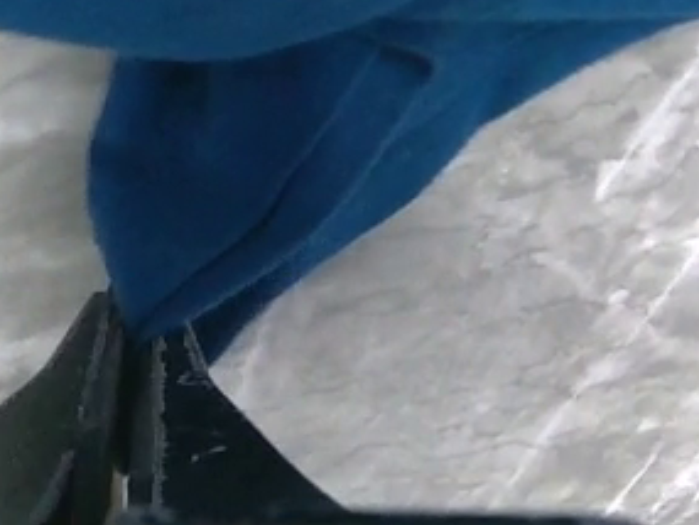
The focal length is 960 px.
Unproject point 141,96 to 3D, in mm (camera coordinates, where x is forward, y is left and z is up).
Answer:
(140, 31, 25)

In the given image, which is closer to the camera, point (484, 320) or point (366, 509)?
point (366, 509)

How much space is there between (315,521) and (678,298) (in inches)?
7.30

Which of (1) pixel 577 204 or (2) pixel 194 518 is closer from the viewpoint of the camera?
(2) pixel 194 518

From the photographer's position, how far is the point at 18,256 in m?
0.15

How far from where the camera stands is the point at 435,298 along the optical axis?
18.6cm

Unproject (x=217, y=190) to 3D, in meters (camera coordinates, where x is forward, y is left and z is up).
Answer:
(0.143, 0.020, 0.011)

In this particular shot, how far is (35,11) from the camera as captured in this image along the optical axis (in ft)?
0.38

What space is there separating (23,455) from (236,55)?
0.208ft

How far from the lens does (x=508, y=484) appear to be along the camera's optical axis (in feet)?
0.72

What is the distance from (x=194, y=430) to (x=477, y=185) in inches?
3.84

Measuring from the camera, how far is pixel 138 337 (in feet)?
0.40

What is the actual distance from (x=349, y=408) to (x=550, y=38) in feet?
0.26

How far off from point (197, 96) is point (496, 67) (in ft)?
0.16

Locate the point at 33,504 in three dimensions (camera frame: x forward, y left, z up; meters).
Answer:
(0.070, 0.024, -0.018)

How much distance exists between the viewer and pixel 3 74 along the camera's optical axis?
0.450 feet

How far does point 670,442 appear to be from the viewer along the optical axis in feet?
0.75

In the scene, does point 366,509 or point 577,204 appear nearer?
point 366,509

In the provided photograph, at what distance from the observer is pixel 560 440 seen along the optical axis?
218 millimetres

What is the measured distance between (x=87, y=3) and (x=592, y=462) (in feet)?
0.52

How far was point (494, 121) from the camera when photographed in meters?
0.17
